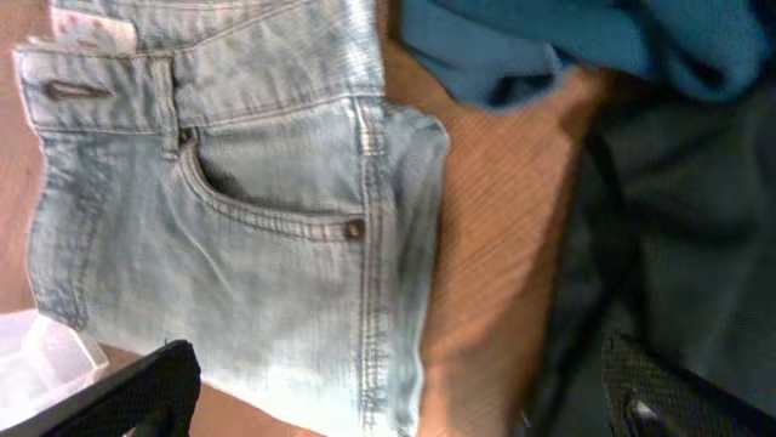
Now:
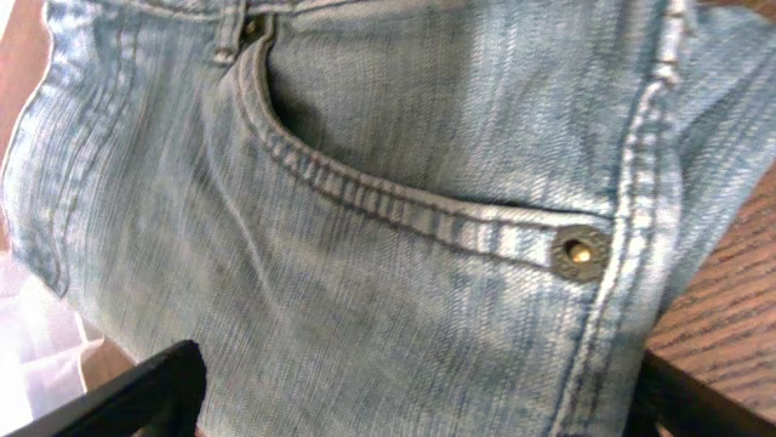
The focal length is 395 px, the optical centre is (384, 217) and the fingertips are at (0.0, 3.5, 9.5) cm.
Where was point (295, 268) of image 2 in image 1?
[240, 269]
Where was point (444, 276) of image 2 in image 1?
[312, 253]
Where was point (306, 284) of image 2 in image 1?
[248, 276]
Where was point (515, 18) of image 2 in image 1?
[318, 126]
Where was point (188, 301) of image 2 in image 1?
[179, 305]
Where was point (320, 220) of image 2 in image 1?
[249, 239]
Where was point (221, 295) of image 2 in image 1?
[199, 295]
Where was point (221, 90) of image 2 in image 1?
[173, 175]
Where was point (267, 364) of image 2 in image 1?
[235, 325]
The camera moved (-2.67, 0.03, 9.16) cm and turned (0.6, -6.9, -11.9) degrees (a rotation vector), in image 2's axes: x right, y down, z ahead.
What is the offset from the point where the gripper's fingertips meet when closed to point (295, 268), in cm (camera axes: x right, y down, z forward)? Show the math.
Same point in image 1: (240, 269)
Lens distortion: small
With the camera's turn undone = (240, 269) rotated by (-0.6, 6.9, 11.9) degrees = (284, 246)
Shift in y = 246 - 268 = -22 px
Pixels from centre = 246 - 217 = 29 px
Depth = (focal length * move down - pixels from centre * move ahead) / shift = (395 * 0.03 - 29 * 9.16) / (-22) = (11.85 - 265.64) / (-22) = -253.79 / (-22) = 11.5 cm
Right of the camera = (x - centre x) * depth / focal length = (295 - 384) * 11.5 / 395 = -2.6 cm
Down from the camera = (y - centre y) * depth / focal length = (268 - 217) * 11.5 / 395 = 1.5 cm
Offset = (right, down, depth) - fingertips = (-2.6, 1.5, 11.5) - (0.0, 3.5, 9.5) = (-2.6, -2.0, 2.0) cm
Between the fingers? no
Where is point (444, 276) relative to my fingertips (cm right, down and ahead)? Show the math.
Same point in image 1: (312, 253)
Lens distortion: small
With the camera's turn undone = (312, 253) rotated by (-0.6, 6.9, 11.9) degrees = (354, 246)
Shift in x = 354 - 444 = -90 px
Pixels from centre = 354 - 384 = -30 px
Depth = (focal length * move right - pixels from centre * move ahead) / shift = (395 * (-2.67) - (-30) * 9.16) / (-90) = (-1054.65 - (-274.8)) / (-90) = -779.85 / (-90) = 8.7 cm
Right of the camera = (x - centre x) * depth / focal length = (444 - 384) * 8.7 / 395 = 1.3 cm
Down from the camera = (y - centre y) * depth / focal length = (276 - 217) * 8.7 / 395 = 1.3 cm
Offset = (right, down, depth) - fingertips = (1.3, 1.3, 8.7) - (0.0, 3.5, 9.5) = (1.3, -2.2, -0.8) cm
Between the fingers? no
